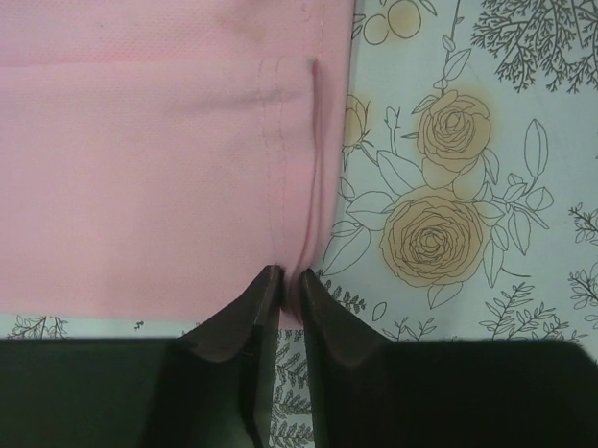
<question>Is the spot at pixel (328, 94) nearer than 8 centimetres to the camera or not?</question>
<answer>no</answer>
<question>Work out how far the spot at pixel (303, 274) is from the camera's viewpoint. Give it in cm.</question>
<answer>Depth: 13.4 centimetres.</answer>
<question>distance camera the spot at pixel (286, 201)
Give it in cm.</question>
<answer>It's about 14.4 centimetres away.</answer>
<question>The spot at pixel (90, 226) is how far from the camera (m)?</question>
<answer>Approximately 0.150 metres.</answer>
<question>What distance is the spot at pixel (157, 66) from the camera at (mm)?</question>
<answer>Around 135 millimetres.</answer>
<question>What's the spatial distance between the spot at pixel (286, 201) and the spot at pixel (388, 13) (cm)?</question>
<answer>approx 7.5 centimetres</answer>
